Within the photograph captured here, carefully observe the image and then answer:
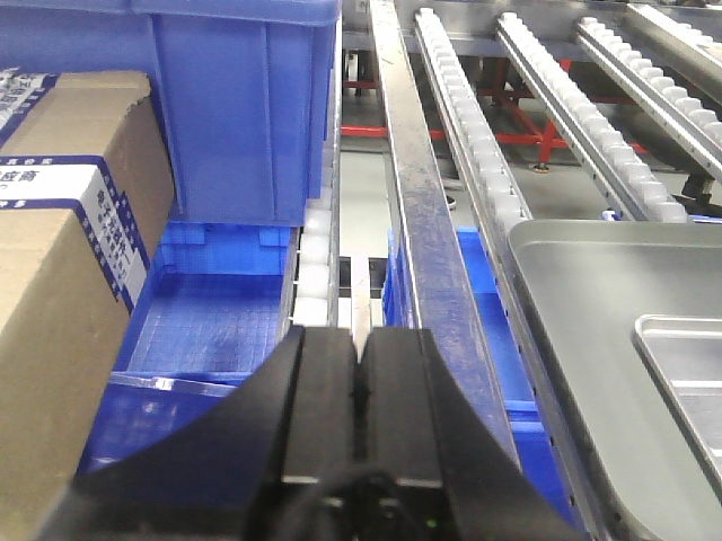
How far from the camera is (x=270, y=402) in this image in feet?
0.282

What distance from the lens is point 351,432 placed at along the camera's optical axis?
8.6 centimetres

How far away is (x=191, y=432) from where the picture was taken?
7.6 cm

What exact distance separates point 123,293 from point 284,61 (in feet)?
0.550

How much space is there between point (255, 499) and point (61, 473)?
9.50 inches

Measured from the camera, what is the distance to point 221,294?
101.3 cm

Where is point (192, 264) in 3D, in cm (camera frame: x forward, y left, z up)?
(102.8, 28.7, -3.5)

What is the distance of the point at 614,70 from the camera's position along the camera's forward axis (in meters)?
0.894

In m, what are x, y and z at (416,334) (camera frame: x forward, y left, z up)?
(0.111, -0.014, -0.018)

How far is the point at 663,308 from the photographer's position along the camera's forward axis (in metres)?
0.387

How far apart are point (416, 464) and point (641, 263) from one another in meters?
0.413

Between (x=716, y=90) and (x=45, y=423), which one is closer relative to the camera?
(x=45, y=423)

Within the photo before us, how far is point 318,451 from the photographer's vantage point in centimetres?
8.1

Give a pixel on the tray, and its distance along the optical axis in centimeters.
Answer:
(598, 306), 38.6 centimeters

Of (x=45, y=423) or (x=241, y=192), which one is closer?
(x=45, y=423)

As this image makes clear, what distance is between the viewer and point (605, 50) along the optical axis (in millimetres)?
959

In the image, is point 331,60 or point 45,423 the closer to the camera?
point 45,423

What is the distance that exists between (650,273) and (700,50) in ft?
1.920

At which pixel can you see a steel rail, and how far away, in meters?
[423, 225], 0.405 meters

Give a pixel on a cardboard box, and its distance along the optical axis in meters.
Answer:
(56, 283), 0.244 meters
